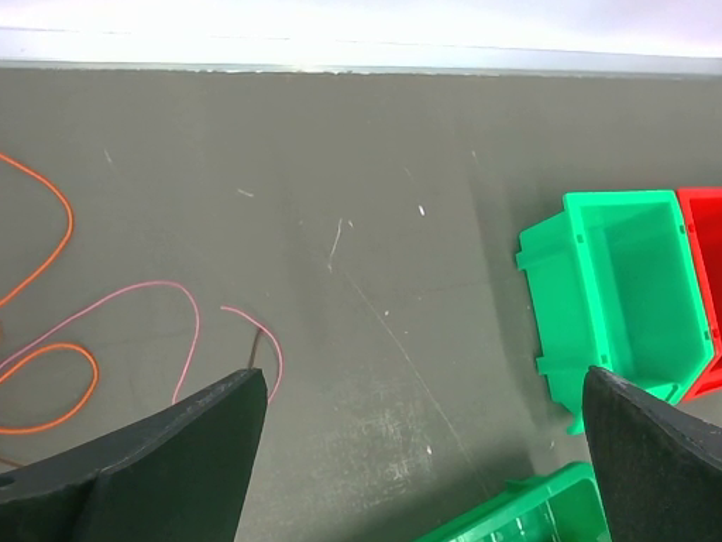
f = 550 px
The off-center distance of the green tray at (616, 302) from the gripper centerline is 0.183 meters to the right.
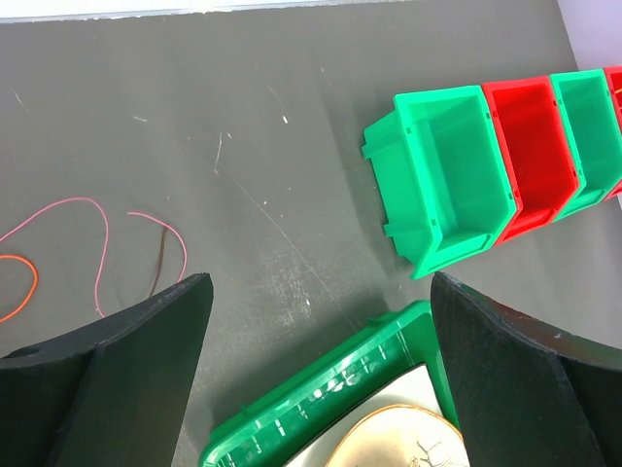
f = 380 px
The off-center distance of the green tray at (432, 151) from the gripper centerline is 0.139 meters to the right.
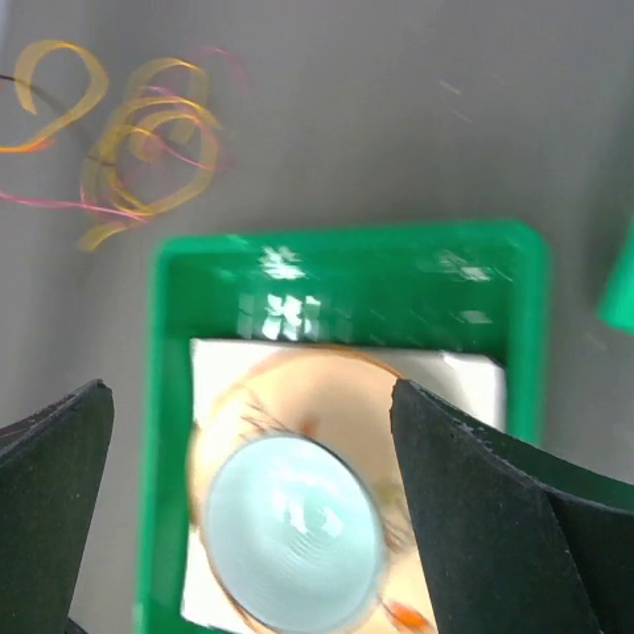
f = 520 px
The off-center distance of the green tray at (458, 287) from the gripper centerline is 0.126 meters to the right.
